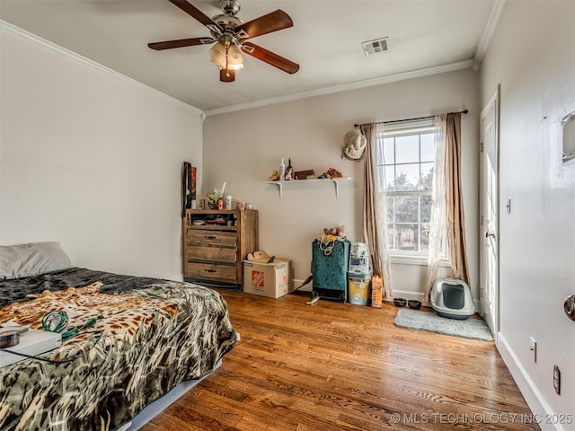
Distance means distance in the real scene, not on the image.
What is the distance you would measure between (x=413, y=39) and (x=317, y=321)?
2.89m

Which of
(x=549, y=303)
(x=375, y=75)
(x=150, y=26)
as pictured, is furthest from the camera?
(x=375, y=75)

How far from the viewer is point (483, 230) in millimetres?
2957

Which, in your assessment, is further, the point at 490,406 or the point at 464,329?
the point at 464,329

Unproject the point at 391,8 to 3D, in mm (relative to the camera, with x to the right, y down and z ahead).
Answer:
(832, -1660, 2297)

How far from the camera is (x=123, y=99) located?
3475mm

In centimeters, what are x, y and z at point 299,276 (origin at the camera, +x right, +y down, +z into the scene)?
(17, 85, 403)

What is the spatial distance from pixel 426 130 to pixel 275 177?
6.50ft

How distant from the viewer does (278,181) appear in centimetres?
404

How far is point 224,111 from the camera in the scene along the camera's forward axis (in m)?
4.57

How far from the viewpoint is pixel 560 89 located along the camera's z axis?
130 centimetres

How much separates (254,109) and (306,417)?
395 cm

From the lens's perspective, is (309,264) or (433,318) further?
(309,264)

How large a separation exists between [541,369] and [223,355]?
1881 millimetres

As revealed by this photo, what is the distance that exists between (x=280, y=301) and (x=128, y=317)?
90.0 inches

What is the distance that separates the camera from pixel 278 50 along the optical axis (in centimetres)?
290

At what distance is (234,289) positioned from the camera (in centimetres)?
405

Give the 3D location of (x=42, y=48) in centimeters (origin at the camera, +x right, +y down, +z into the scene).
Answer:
(-231, -157, 271)

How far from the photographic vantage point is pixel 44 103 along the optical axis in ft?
8.96

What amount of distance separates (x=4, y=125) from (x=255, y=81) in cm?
250

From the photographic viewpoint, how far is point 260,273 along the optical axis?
3.79 meters

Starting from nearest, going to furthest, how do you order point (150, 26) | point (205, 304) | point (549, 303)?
point (549, 303) < point (205, 304) < point (150, 26)

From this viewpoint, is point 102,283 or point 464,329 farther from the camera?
point 464,329
